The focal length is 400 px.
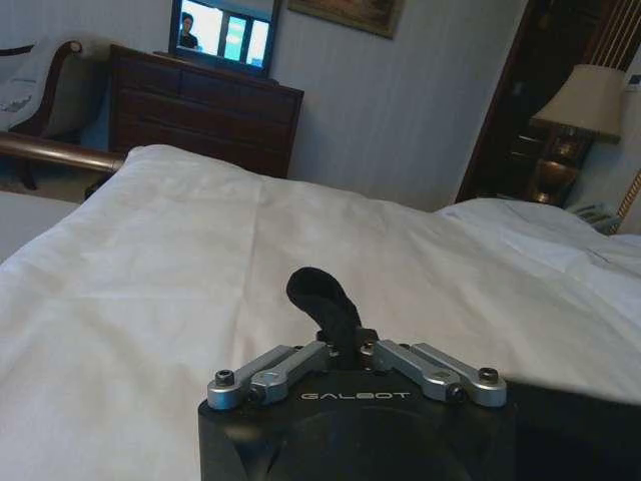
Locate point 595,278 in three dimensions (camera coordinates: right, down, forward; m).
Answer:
(0.594, 0.072, 0.856)

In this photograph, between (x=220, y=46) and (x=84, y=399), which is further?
(x=220, y=46)

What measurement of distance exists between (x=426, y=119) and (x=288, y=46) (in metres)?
1.21

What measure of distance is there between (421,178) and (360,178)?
0.53m

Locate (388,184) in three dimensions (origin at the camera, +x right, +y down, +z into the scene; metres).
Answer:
(0.554, -0.511, 3.350)

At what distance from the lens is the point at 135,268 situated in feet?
1.69

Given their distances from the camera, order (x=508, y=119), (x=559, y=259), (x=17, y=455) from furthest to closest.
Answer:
(x=508, y=119)
(x=559, y=259)
(x=17, y=455)

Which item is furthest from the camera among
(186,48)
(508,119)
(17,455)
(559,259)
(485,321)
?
(508,119)

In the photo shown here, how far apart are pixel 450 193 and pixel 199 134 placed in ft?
7.02

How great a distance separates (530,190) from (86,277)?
2335 mm

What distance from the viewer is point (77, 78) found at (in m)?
2.24

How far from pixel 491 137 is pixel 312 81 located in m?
1.50

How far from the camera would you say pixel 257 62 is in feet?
9.26

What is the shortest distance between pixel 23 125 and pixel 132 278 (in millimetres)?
2253

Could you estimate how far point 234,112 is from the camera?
2490 millimetres

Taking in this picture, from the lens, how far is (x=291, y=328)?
45.8 centimetres

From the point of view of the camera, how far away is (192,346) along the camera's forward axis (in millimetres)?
390

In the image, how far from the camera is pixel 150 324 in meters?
0.41

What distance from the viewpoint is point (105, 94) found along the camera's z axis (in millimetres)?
2658

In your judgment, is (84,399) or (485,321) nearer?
(84,399)

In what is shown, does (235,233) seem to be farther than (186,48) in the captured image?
No

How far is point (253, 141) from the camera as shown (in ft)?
8.44

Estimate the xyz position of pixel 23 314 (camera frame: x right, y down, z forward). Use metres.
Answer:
(-0.298, 0.069, 0.391)
